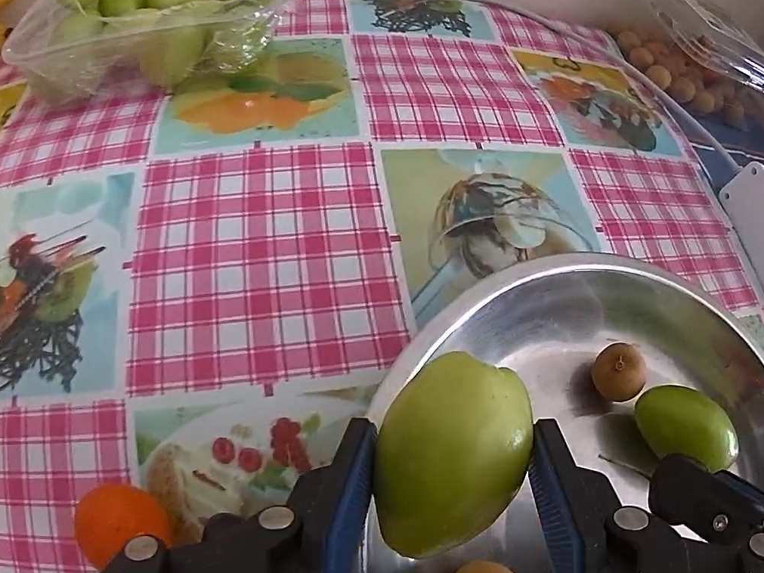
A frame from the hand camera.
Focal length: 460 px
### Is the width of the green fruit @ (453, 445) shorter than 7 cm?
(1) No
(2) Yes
(2)

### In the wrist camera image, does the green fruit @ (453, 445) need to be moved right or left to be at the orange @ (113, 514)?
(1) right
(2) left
(2)

